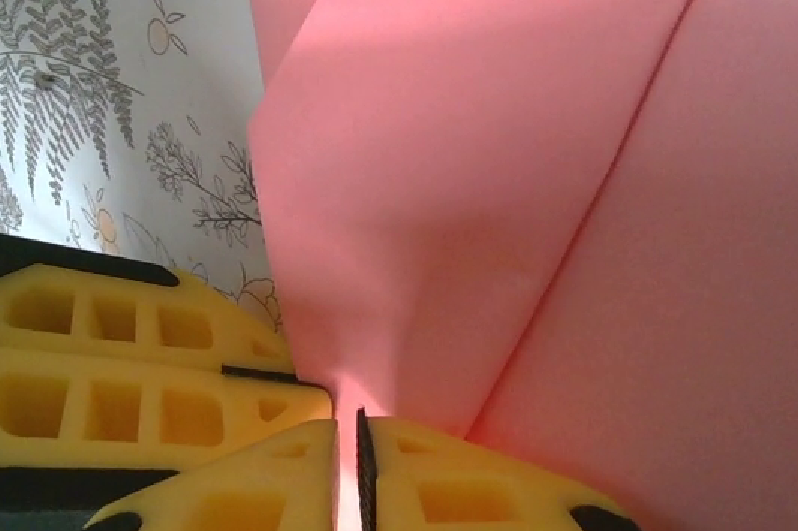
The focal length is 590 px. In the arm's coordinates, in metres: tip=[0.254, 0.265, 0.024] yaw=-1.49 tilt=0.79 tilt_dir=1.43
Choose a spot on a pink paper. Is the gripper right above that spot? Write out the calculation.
Pink paper: pixel (662, 379)
Where the gripper would land: (396, 414)
Offset right in the picture ≈ 0.039 m
Offset up in the picture ≈ 0.022 m
Picture right, in the arm's axes = (cos(yaw), sin(yaw)) = (cos(-1.49), sin(-1.49)) = (0.081, -0.997)
Picture up, in the arm's axes = (-sin(yaw), cos(yaw)) = (0.997, 0.081)
Move = offset right × picture right + offset up × picture up = 0.039 × (0.081, -0.997) + 0.022 × (0.997, 0.081) = (0.025, -0.037) m
New position = tip + move = (0.254, 0.265) + (0.025, -0.037) = (0.279, 0.228) m
Distance to move = √(0.025² + (-0.037)²) = 0.045 m
Lined up (within 0.02 m)? 0.045 ≥ 0.02, so no
